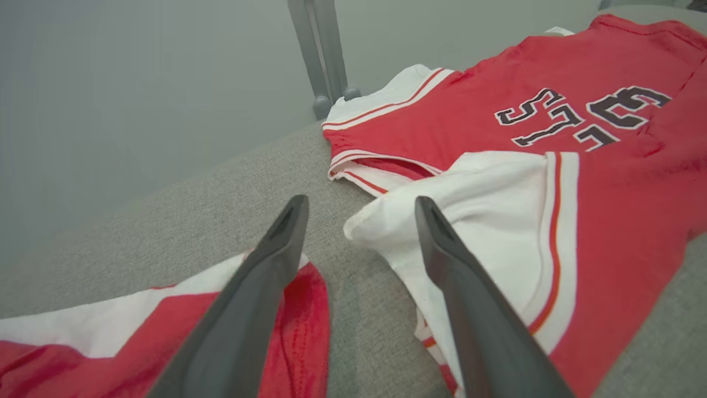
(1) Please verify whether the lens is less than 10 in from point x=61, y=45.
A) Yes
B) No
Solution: B
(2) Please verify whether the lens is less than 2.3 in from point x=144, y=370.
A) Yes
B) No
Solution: B
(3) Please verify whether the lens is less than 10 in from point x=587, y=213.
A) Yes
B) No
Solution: A
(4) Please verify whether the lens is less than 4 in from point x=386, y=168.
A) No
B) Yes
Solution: A
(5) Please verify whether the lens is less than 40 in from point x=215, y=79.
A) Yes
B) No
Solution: A
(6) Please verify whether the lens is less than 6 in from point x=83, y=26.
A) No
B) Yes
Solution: A
